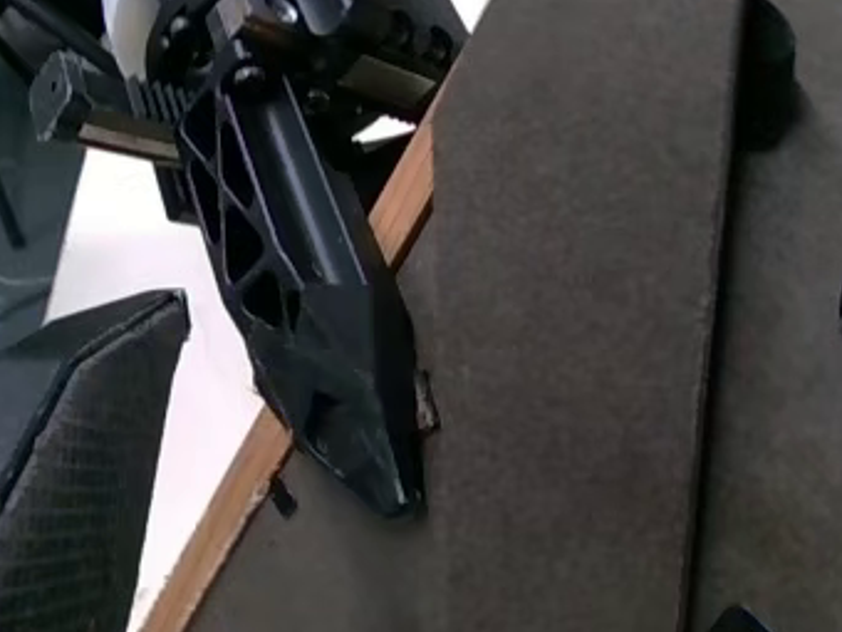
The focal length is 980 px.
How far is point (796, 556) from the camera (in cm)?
10.4
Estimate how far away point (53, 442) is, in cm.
6.9
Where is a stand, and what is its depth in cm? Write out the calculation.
Pixel: (595, 355)
Edges: (429, 323), (710, 351)
Size in the image = √((710 − 429)² + (351 − 323)²) = 282 px
True size ≈ 3.5 cm
Distance = focal length × true size ÷ size in the image = 980 × 3.5 ÷ 282 = 12.2 cm
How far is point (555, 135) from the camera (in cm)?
12.2
